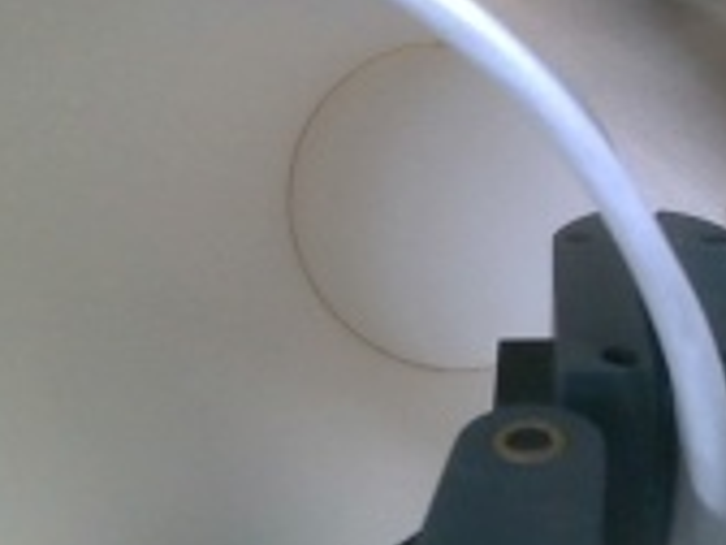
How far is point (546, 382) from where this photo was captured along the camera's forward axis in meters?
0.082

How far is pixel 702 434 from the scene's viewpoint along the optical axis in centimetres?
7.1

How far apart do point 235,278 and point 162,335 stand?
0.014 m

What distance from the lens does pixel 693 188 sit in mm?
187

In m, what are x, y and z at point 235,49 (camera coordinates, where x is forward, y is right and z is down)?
(0.111, -0.014, -0.026)

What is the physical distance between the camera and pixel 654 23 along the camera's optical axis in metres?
0.212

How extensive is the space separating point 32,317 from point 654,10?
0.154 metres

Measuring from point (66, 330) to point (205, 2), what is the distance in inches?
2.26

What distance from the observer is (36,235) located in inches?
5.00

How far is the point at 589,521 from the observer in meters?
0.058

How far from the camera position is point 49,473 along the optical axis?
14.1cm

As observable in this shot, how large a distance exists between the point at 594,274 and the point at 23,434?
0.274 ft

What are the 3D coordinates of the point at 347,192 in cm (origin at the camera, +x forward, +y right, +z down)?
(15.2, -0.2, -1.3)

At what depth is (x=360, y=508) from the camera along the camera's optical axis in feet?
0.553

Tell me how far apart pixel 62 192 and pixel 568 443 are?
80mm

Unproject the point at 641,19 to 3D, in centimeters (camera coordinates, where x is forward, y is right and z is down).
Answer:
(21.5, 6.6, -6.1)

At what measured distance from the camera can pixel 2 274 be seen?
0.126m

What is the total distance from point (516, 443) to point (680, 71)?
15.7 cm
